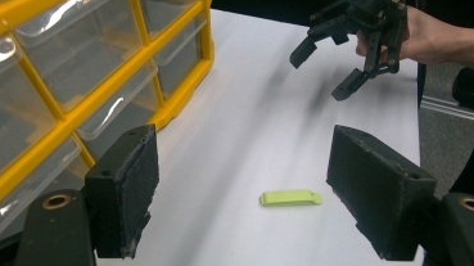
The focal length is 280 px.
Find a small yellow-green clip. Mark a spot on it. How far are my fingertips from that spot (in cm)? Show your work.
Where the fingertips would meet: pixel (243, 144), depth ≈ 11.4 cm
Small yellow-green clip: pixel (284, 198), depth ≈ 30.4 cm
Ahead = object depth − fingertip depth = 30.4 − 11.4 = 19.0 cm
Right of the fingertips ≈ 6.1 cm
Down from the fingertips ≈ 7.2 cm
Straight-line distance = √(ahead² + right² + down²) = √(19.0² + 6.1² + 7.2²) = 21.2 cm
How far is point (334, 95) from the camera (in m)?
0.33
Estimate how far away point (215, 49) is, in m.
0.51
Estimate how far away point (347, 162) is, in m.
0.09
